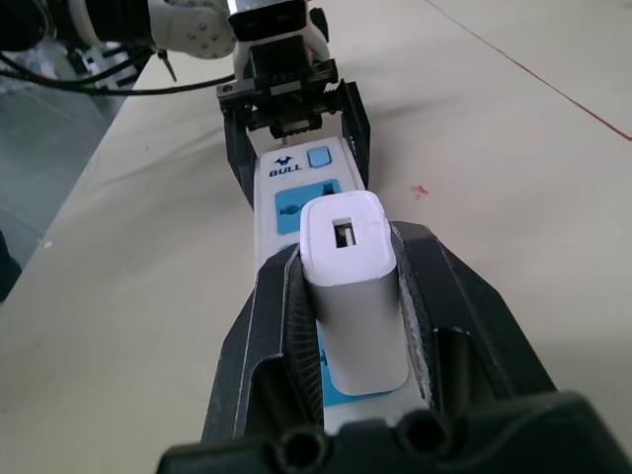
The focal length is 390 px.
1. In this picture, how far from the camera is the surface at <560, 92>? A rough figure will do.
Approx. 28 cm.
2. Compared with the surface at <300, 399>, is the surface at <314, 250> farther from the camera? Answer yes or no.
Yes.
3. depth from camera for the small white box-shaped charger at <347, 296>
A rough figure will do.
Approx. 9 cm.
